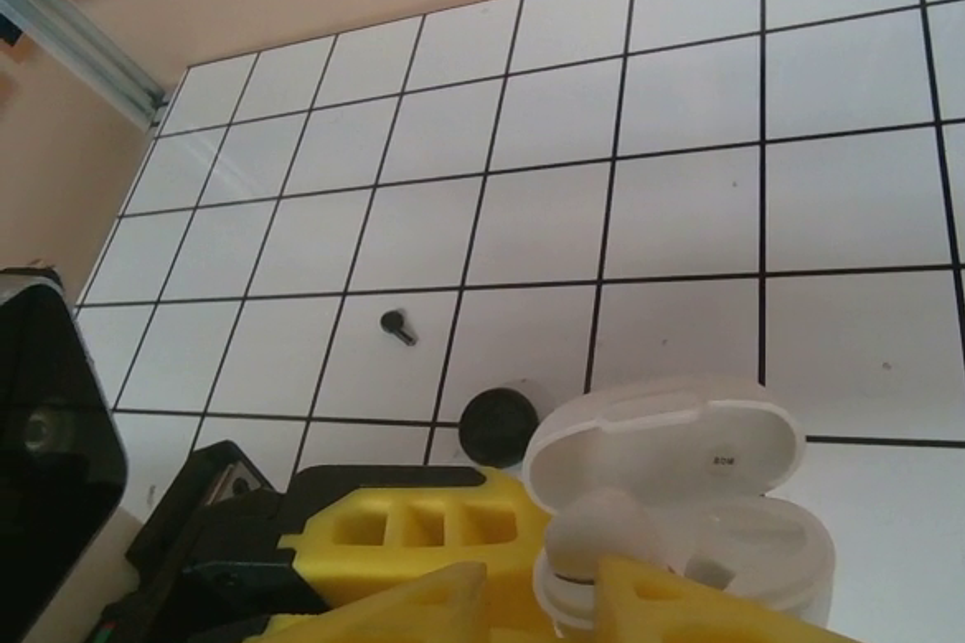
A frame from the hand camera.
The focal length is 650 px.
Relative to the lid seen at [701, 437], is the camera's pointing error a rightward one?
no
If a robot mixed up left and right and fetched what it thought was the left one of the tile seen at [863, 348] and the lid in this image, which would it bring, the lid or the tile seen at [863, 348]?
the tile
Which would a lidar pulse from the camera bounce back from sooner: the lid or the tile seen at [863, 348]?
the lid
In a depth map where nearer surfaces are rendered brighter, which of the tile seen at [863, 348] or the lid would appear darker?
the tile
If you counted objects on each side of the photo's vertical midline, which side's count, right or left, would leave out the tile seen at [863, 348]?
left
